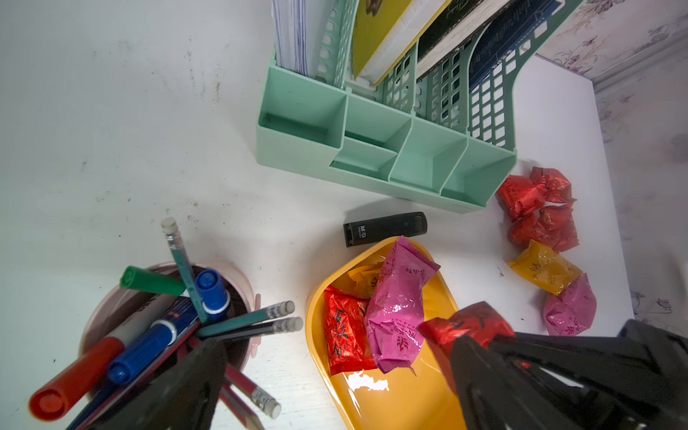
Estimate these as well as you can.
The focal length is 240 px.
(1) What's the distance from the claw tips to the pen cup in centimetres?
Solution: 16.5 centimetres
